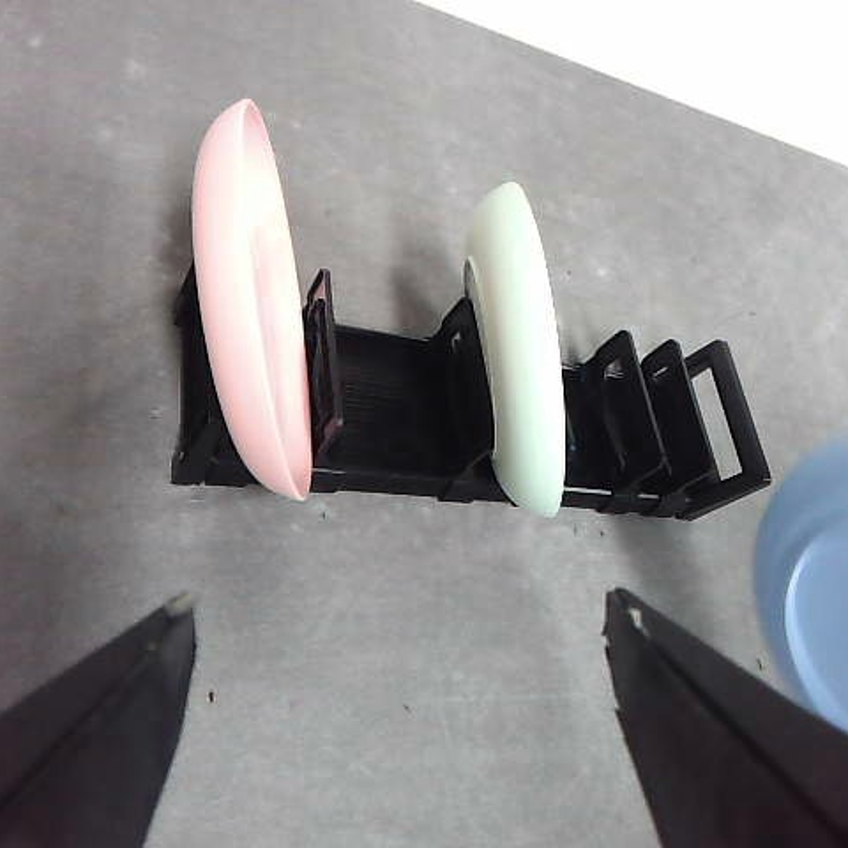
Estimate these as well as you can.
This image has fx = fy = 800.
[request] How much should the claw move across and up or down to aim at the pink plate seen at 241,230?
[reply] 6.6 cm to the left and 3.1 cm up.
[request] Please estimate how far the black rack seen at 401,424 lies ahead of the gripper tips along its pointing axis.
[reply] Roughly 39.0 cm.
[request] Tell me the sideways distance I'd have to cover to line up with the black rack seen at 401,424.
[reply] 0.1 cm to the left.
[request] Project the fingertip-to-pink plate seen at 241,230 vector onto the approach axis: how long is it?
[reply] Roughly 22.5 cm.
